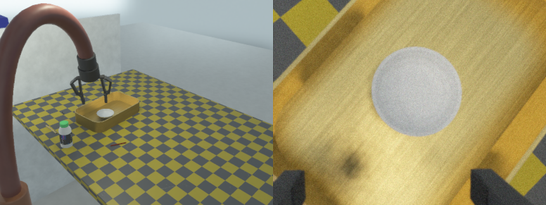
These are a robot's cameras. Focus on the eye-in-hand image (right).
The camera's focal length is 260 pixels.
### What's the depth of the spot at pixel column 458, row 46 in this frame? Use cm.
about 24.6 centimeters

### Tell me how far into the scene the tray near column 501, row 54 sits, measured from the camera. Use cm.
about 25.3 centimeters

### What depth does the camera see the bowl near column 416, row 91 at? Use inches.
about 9.1 inches

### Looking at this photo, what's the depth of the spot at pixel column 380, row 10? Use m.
about 0.236 meters

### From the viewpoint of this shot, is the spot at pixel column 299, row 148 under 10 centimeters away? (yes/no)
no

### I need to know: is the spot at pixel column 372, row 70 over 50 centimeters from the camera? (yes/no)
no

